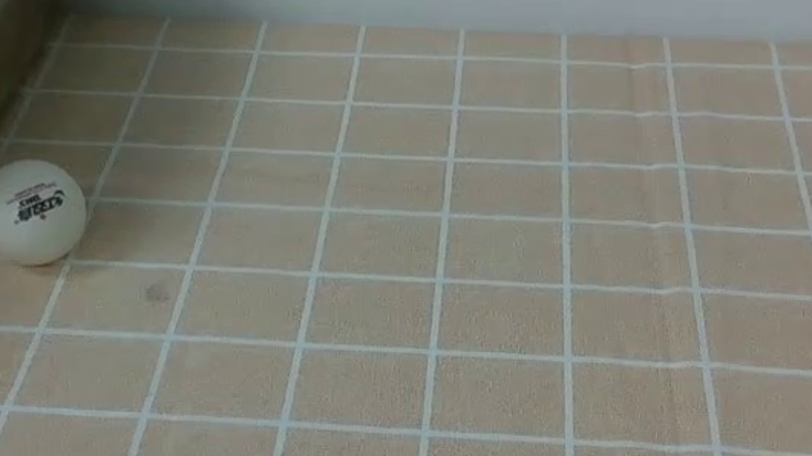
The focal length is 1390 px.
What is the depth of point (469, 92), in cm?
62.3
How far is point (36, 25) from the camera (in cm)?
62.4
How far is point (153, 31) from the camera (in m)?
0.669
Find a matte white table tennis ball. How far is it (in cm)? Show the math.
Location: (32, 198)
Edge pixels: (31, 159), (31, 263)
Size in the image = 263 - 159 = 104 px
Actual size ≈ 3.9 cm
Distance from the camera = focal length · actual size / size in the image = 1390 · 3.9 / 104 = 52.1 cm
